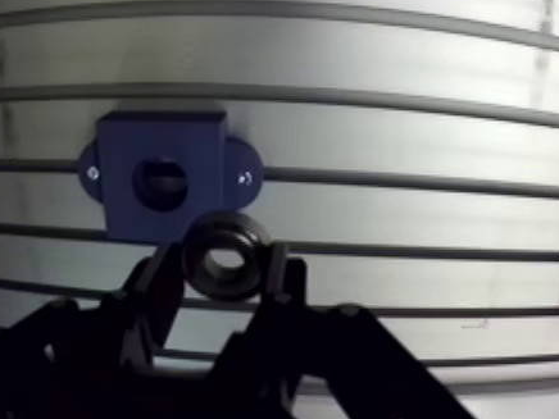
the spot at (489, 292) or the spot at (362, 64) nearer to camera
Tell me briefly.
The spot at (362, 64).
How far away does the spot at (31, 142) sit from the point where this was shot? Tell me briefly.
It's about 29.8 centimeters away.
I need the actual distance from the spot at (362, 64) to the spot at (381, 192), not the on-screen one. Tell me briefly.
I get 8.1 centimeters.
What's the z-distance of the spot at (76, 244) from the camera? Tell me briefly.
The spot at (76, 244) sits about 32.8 centimeters away.
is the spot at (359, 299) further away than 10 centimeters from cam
yep
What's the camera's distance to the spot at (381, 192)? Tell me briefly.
Somewhere near 30.3 centimeters.
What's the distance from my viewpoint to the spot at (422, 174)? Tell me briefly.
Roughly 29.6 centimeters from the viewpoint.
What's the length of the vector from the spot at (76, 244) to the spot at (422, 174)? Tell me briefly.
Somewhere around 24.0 centimeters.
